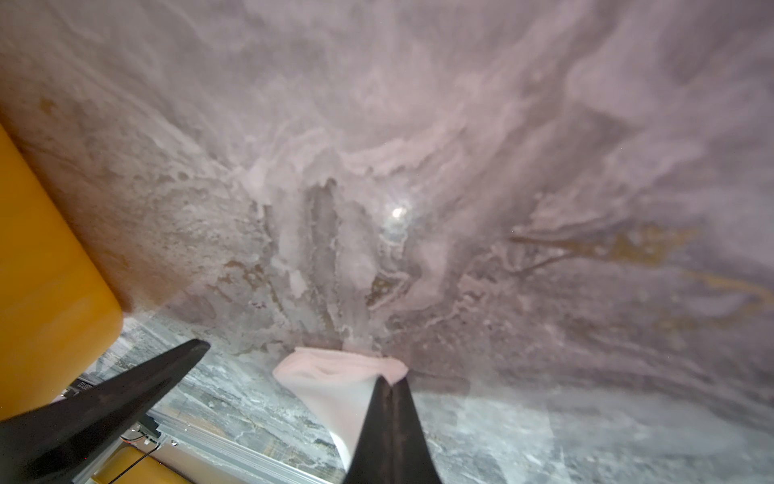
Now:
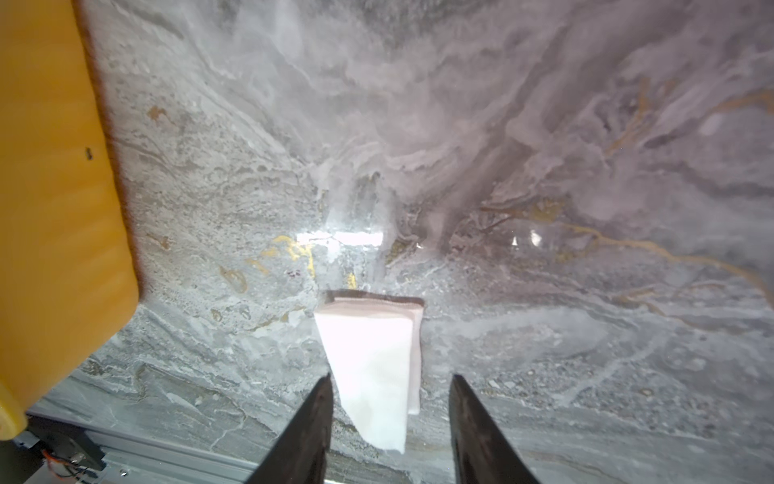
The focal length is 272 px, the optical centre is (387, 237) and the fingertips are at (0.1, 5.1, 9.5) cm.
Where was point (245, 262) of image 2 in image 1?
[205, 288]
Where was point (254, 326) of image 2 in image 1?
[236, 352]
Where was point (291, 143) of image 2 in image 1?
[204, 138]
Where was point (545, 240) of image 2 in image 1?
[637, 296]
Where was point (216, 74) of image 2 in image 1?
[80, 38]
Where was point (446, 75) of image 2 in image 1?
out of view
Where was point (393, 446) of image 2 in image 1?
out of view
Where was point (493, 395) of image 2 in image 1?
[533, 469]
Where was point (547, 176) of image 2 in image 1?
[659, 181]
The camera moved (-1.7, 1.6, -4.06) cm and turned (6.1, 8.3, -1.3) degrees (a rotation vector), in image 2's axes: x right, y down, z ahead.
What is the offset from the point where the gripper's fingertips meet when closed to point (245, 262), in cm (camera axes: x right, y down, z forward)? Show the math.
Same point in image 1: (205, 288)
Lens distortion: small
Corrected for the turn = (205, 288) rotated by (-6.1, -8.3, 1.3) degrees = (133, 322)
Parallax in x = 133 − 245 = -112 px
Pixels from centre = 133 − 387 = -254 px
Depth = (focal length × move right − pixels from centre × move ahead) ÷ parallax = (272 × (-1.7) − (-254) × (-4.06)) ÷ (-112) = (-462.4 − 1031.24) ÷ (-112) = -1493.64 ÷ (-112) = 13.3 cm
Right of the camera = (x − centre x) × depth ÷ focal length = (245 − 387) × 13.3 ÷ 272 = -6.9 cm
Down from the camera = (y − centre y) × depth ÷ focal length = (262 − 237) × 13.3 ÷ 272 = 1.2 cm
From the fingertips = (right, down, depth) − fingertips = (-6.9, 1.2, 13.3) − (0.1, 5.1, 9.5) = (-7.0, -3.9, 3.8) cm
Would the fingertips close on that exact spot? no
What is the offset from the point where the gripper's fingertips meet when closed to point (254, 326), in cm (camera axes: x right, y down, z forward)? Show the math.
Same point in image 1: (236, 352)
Lens distortion: small
Corrected for the turn = (236, 352) rotated by (-6.1, -8.3, 1.3) degrees = (165, 398)
Parallax in x = 165 − 254 = -89 px
Pixels from centre = 165 − 387 = -222 px
Depth = (focal length × move right − pixels from centre × move ahead) ÷ parallax = (272 × (-1.7) − (-222) × (-4.06)) ÷ (-89) = (-462.4 − 901.32) ÷ (-89) = -1363.72 ÷ (-89) = 15.3 cm
Right of the camera ≈ -7.5 cm
Down from the camera ≈ 4.7 cm
From the fingertips = (right, down, depth) − fingertips = (-7.5, 4.7, 15.3) − (0.1, 5.1, 9.5) = (-7.6, -0.4, 5.8) cm
Would the fingertips close on that exact spot? no
